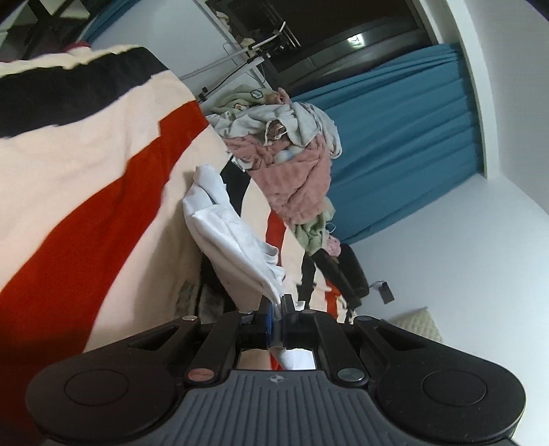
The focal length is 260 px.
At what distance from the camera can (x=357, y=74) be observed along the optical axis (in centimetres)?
146.0

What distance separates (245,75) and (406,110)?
4.031 feet

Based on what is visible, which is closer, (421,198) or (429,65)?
(429,65)

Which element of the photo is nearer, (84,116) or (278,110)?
(84,116)

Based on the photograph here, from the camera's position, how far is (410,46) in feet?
4.564

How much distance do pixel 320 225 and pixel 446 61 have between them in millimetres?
1714

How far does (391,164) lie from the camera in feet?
6.303

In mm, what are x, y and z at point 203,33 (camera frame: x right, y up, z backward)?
(-475, 1324, -1193)

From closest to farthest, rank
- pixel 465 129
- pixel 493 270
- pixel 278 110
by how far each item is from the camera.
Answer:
pixel 278 110
pixel 493 270
pixel 465 129

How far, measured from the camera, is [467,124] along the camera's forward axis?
167.4 cm

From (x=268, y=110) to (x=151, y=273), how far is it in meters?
1.212

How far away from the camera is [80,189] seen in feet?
0.698

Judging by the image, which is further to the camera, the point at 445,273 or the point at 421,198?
the point at 421,198

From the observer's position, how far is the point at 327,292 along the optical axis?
95.9 centimetres

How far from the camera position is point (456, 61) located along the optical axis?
4.236 ft

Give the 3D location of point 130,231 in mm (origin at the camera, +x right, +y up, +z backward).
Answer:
(-173, 10, -268)

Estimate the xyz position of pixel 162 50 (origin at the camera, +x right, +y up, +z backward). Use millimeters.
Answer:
(-754, 1236, -1204)

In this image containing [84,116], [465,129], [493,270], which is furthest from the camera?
[465,129]

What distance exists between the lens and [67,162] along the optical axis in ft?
0.661

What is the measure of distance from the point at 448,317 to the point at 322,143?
1.458 m

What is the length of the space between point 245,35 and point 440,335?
95.07 inches

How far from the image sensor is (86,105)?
0.235 metres

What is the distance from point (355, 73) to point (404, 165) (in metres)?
0.866
